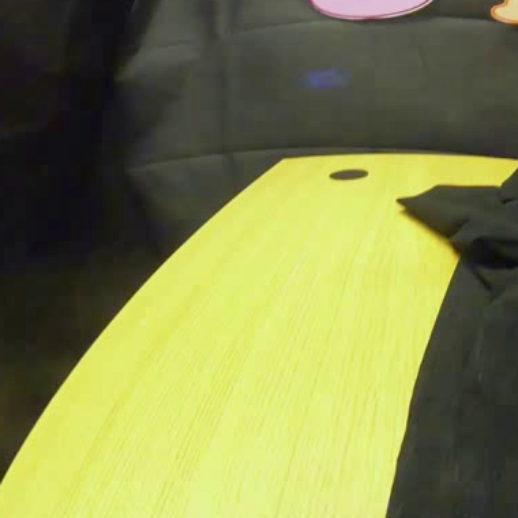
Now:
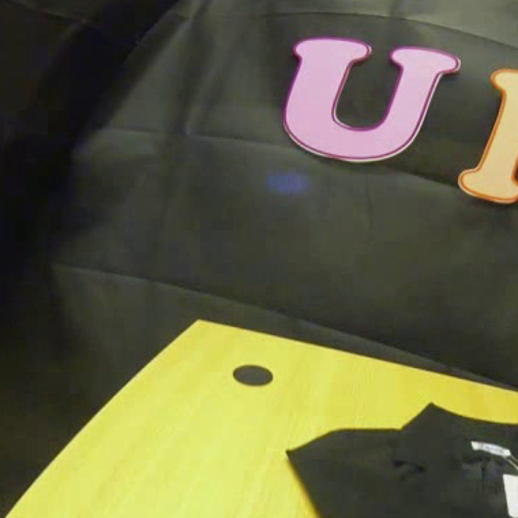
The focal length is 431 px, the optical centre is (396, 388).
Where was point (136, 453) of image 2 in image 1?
[257, 232]
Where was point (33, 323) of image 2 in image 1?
[120, 222]
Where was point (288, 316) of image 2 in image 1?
[369, 152]
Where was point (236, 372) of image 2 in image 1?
[332, 175]
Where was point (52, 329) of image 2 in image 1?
[140, 224]
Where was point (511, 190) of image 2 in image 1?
out of view
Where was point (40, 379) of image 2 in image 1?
[138, 270]
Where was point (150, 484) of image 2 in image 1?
[275, 245]
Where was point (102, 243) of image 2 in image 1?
[170, 136]
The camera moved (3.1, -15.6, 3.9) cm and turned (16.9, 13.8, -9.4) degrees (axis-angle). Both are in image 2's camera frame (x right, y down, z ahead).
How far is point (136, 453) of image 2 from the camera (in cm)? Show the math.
Same point in image 1: (257, 232)
Lens distortion: too large to triangulate
Estimated depth ≈ 34.2 cm
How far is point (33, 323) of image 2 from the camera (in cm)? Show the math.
Same point in image 1: (120, 222)
Lens distortion: too large to triangulate
Estimated depth ≈ 63.1 cm
